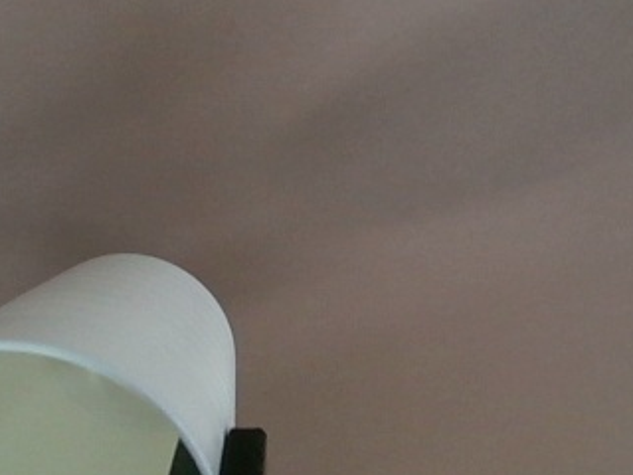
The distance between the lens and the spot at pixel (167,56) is 278 millimeters.
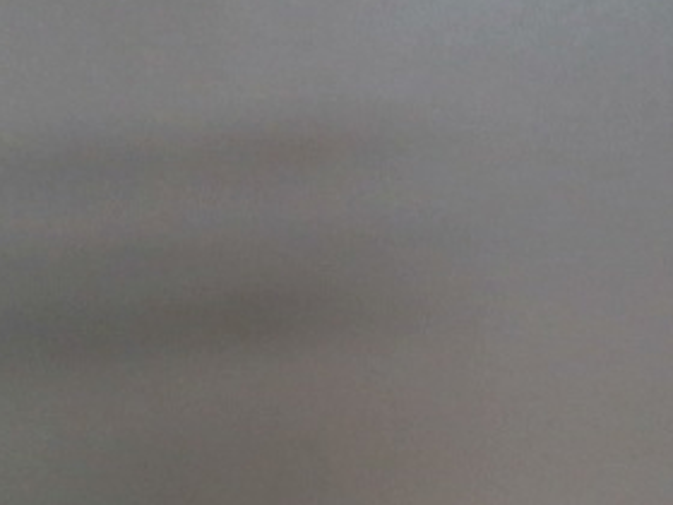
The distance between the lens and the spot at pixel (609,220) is 570 millimeters.
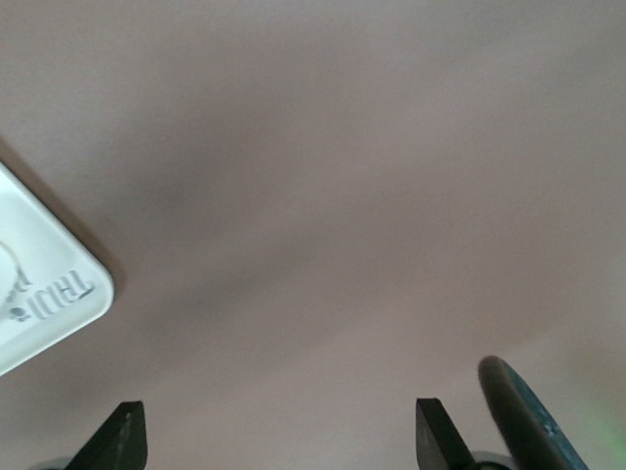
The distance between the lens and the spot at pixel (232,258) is 375 millimeters.
